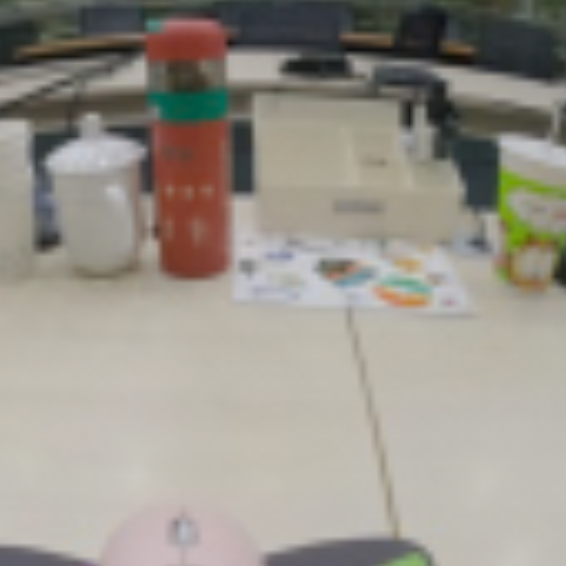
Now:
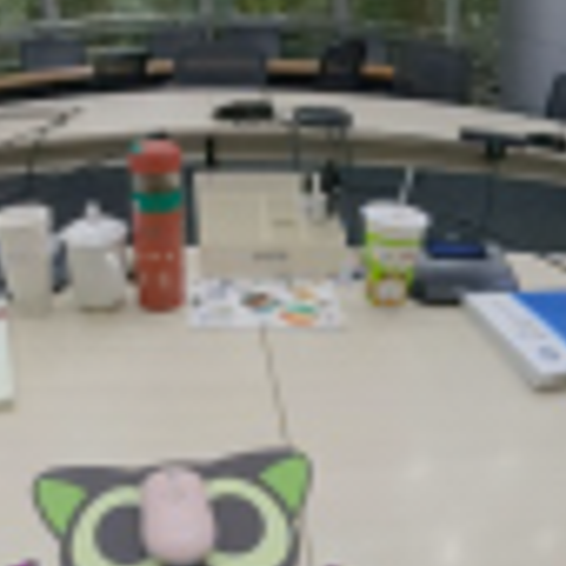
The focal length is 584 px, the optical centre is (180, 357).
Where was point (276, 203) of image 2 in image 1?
[364, 136]
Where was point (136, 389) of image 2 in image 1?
[134, 402]
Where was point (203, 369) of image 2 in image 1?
[251, 372]
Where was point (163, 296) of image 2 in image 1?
[196, 254]
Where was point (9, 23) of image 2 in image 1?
out of view
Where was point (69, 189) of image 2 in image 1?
hidden
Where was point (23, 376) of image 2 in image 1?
out of view
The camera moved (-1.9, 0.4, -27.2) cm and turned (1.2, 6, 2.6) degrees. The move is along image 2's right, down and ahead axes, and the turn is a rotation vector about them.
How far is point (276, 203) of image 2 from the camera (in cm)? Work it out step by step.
Same point in image 1: (364, 136)
Lens distortion: too large to triangulate
Depth ≈ 88.3 cm
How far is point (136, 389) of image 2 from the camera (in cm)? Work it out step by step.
Same point in image 1: (134, 402)
Lens distortion: small
Without the rotation = (134, 402) rotated by (-1.2, -6, -2.6) degrees = (74, 419)
Disparity in x = 74 - 136 = -62 px
Pixels from centre = 74 - 180 = -106 px
Depth = (focal length × move right - pixels from centre × move ahead) / disparity = (584 × (-1.9) - (-106) × (-27.2)) / (-62) = (-1109.6 - 2883.2) / (-62) = -3992.8 / (-62) = 64.4 cm
